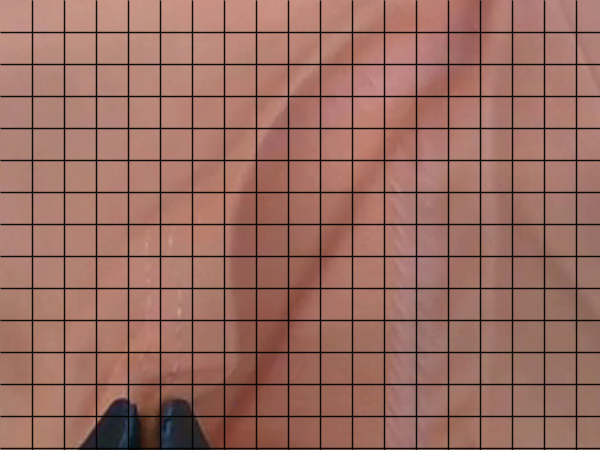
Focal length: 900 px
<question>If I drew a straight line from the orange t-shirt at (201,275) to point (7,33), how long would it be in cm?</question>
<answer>About 5.9 cm.</answer>
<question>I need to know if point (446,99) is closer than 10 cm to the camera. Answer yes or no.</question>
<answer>No.</answer>
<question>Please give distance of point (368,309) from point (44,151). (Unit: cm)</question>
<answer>About 6.9 cm.</answer>
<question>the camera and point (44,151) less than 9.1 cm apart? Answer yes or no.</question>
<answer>No.</answer>
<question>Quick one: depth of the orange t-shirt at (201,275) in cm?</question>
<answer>About 16.7 cm.</answer>
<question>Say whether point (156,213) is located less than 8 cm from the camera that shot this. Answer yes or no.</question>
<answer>No.</answer>
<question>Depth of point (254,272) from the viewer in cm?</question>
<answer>About 17.0 cm.</answer>
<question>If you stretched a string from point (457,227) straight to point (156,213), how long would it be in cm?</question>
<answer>About 5.7 cm.</answer>
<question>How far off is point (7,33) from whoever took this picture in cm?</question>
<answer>About 16.7 cm.</answer>
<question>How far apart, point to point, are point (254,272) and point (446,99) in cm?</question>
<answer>About 4.7 cm.</answer>
